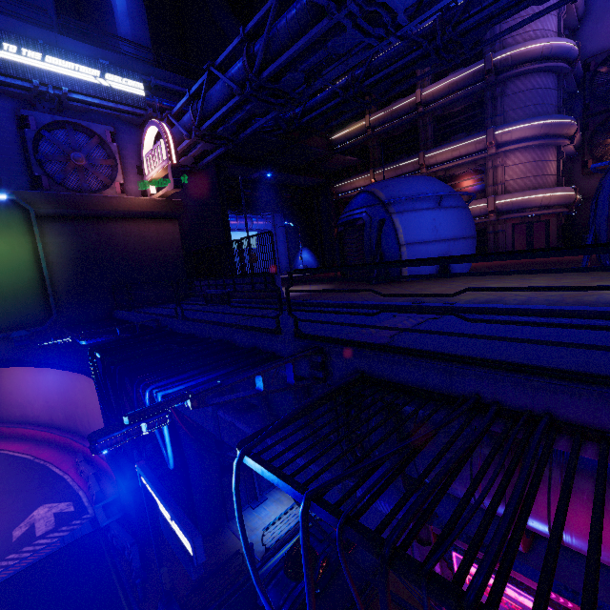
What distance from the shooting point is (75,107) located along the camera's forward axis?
637 inches

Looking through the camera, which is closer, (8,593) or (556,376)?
(556,376)

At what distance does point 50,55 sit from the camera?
14.3 m

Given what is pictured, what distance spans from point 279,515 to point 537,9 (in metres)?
35.2

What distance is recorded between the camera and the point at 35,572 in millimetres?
16031

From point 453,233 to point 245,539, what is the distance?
47.4ft

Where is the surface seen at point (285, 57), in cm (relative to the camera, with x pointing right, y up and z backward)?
(-68, 856, -1055)

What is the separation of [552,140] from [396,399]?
26.2 metres

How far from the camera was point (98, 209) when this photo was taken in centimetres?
1495

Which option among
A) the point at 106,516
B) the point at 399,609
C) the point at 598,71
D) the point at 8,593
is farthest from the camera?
the point at 598,71

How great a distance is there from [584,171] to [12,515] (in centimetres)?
4875

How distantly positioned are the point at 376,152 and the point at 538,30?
12825 millimetres

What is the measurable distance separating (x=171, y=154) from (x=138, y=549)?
20.3 meters

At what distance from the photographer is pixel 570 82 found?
73.8 feet

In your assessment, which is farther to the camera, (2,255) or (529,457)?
(2,255)

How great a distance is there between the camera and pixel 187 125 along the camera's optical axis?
1645cm

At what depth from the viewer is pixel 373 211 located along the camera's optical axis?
14.7 meters

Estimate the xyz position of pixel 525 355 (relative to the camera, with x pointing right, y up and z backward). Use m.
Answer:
(2.94, -0.67, -4.06)

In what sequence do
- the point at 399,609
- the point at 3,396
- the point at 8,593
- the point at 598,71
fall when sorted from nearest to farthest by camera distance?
the point at 399,609
the point at 8,593
the point at 598,71
the point at 3,396

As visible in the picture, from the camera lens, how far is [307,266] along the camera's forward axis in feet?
121

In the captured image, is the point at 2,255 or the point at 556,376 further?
the point at 2,255

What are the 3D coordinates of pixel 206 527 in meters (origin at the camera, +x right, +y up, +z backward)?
(-5.44, -12.28, -16.83)

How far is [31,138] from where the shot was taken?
49.3 feet
